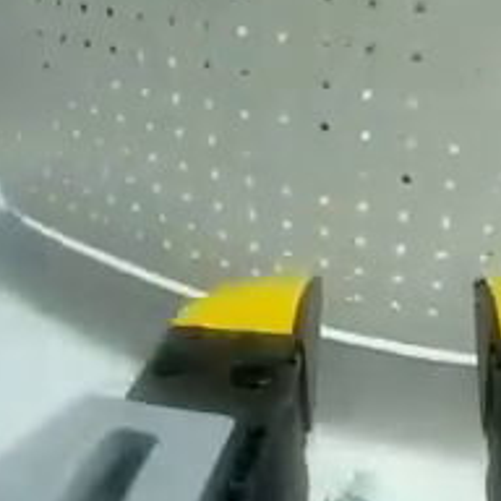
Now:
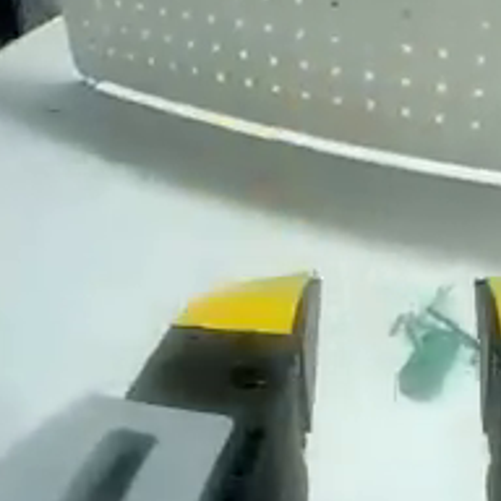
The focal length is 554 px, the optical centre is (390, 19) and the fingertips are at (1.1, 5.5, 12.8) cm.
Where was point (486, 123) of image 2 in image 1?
[413, 277]
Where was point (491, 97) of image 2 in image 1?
[422, 251]
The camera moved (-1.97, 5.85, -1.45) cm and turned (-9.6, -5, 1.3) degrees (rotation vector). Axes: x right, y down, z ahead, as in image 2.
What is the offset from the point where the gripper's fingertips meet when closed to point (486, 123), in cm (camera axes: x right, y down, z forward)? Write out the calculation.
In image 1: (413, 277)
Lens distortion: too large to triangulate
Depth ≈ 37.6 cm
Right of the camera ≈ 6.7 cm
Down from the camera ≈ 7.3 cm
Offset = (right, down, depth) − fingertips = (6.7, 7.3, 37.6) − (1.1, 5.5, 12.8) = (5.6, 1.8, 24.8) cm
Between the fingers? no
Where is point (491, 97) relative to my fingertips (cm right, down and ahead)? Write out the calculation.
In image 1: (422, 251)
Lens distortion: too large to triangulate
Depth ≈ 36.6 cm
Right of the camera ≈ 6.8 cm
Down from the camera ≈ 5.3 cm
Offset = (right, down, depth) − fingertips = (6.8, 5.3, 36.6) − (1.1, 5.5, 12.8) = (5.7, -0.2, 23.8) cm
Between the fingers? no
